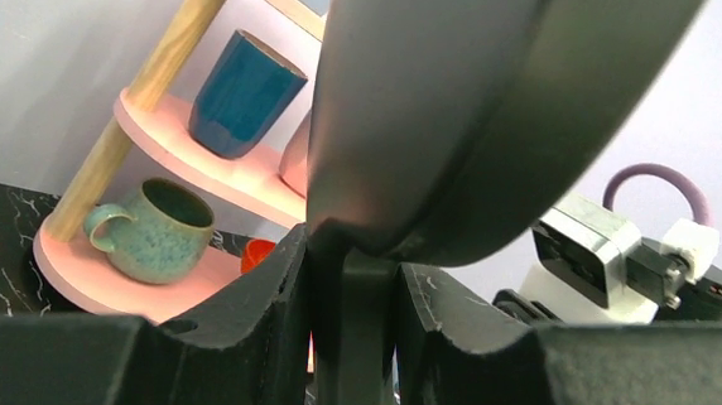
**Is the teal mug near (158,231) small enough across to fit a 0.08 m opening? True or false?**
false

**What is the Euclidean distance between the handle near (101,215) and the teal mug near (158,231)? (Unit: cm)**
5.5 cm

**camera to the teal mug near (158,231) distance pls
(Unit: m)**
0.490 m

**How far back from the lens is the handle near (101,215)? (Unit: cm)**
46.1 cm

